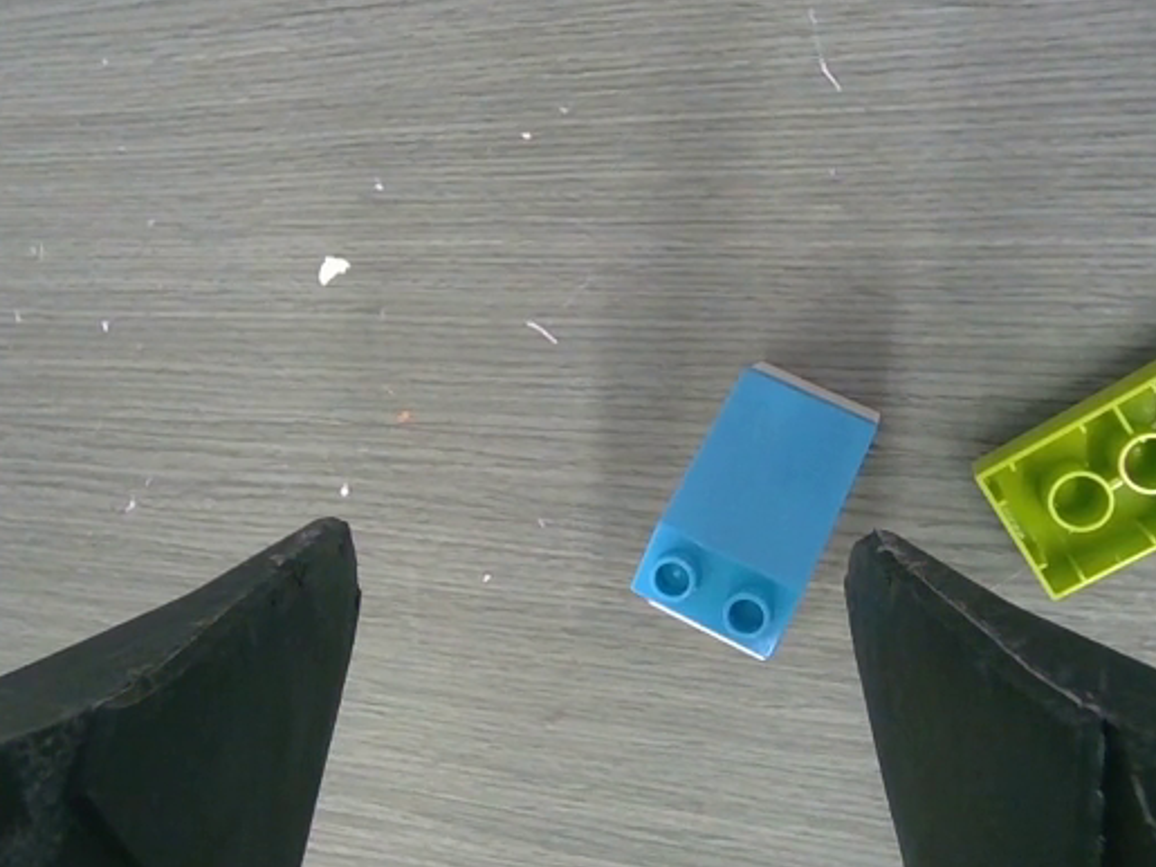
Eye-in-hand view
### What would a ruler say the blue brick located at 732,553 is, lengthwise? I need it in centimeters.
6

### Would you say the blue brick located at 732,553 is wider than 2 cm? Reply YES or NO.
YES

